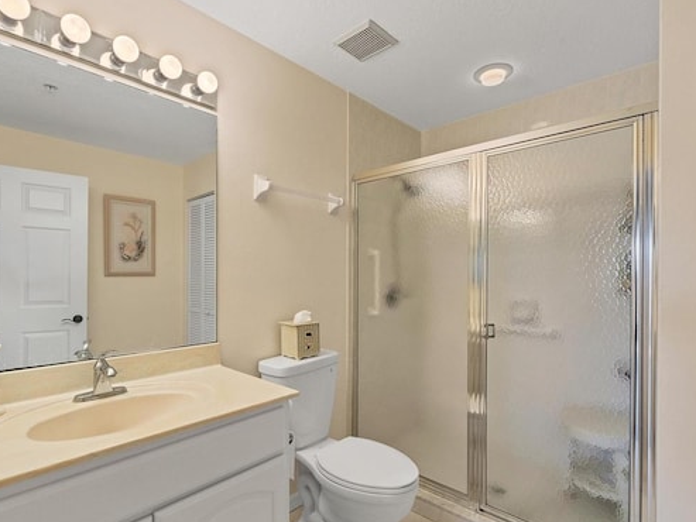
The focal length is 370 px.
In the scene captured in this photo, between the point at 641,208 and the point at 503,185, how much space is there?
536 mm

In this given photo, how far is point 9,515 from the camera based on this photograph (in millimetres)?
669

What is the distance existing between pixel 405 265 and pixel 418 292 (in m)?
0.17

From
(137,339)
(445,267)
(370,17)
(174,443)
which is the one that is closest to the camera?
(174,443)

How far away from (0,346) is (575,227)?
2060 millimetres

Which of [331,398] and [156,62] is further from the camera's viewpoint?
[331,398]

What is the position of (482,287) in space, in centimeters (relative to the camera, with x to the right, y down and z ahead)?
(65, 13, 180)

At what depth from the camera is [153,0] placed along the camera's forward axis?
56.3 inches

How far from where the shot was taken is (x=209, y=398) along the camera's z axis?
1.11m

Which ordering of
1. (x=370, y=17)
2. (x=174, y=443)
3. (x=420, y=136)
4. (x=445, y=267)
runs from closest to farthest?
(x=174, y=443)
(x=370, y=17)
(x=445, y=267)
(x=420, y=136)

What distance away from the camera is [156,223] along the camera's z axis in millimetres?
1409

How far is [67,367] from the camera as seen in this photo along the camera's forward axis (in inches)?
45.8

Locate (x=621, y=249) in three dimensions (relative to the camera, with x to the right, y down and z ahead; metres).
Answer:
(1.05, -0.04, 1.44)

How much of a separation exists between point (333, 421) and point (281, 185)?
4.48 feet

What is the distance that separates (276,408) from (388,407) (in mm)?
1196

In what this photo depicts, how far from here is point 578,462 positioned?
1531 millimetres

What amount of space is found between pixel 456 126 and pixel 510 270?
4.50ft

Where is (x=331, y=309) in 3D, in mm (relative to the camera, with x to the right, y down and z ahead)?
(-100, 288, 2128)

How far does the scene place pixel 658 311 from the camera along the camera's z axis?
123 centimetres

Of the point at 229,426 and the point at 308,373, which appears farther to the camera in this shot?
the point at 308,373

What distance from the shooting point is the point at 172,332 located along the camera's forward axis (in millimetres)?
1432

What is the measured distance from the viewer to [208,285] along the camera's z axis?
1557 millimetres

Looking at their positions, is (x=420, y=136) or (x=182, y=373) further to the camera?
(x=420, y=136)
